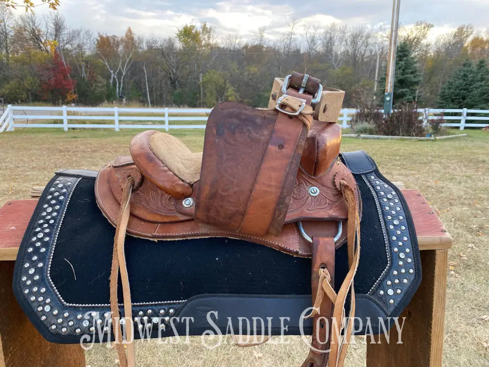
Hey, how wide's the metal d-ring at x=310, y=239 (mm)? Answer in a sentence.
The estimated width of the metal d-ring at x=310, y=239 is 81 millimeters.
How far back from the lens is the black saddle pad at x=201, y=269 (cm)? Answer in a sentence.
The black saddle pad at x=201, y=269 is at a depth of 76.0 centimeters.
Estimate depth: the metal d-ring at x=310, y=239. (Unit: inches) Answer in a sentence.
The distance from the camera to the metal d-ring at x=310, y=239 is 29.4 inches.
